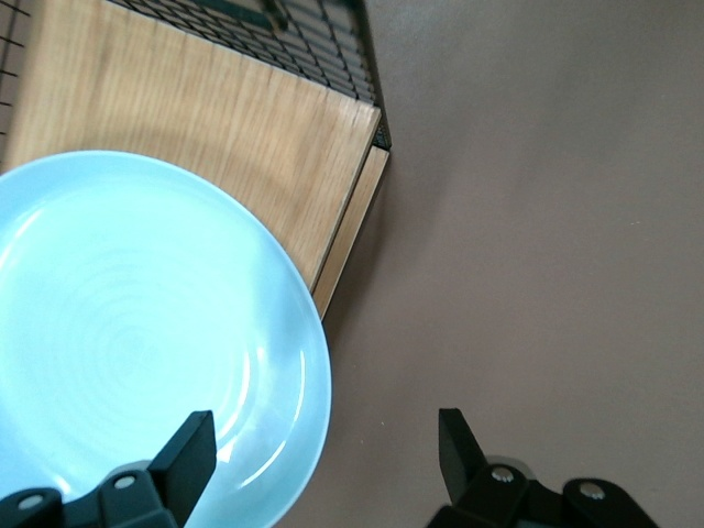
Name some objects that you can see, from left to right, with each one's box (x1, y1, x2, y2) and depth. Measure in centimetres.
light blue plate: [0, 152, 331, 528]; 18.5 cm
black wire mesh basket: [0, 0, 392, 163]; 11.6 cm
wooden box: [2, 0, 388, 317]; 17.3 cm

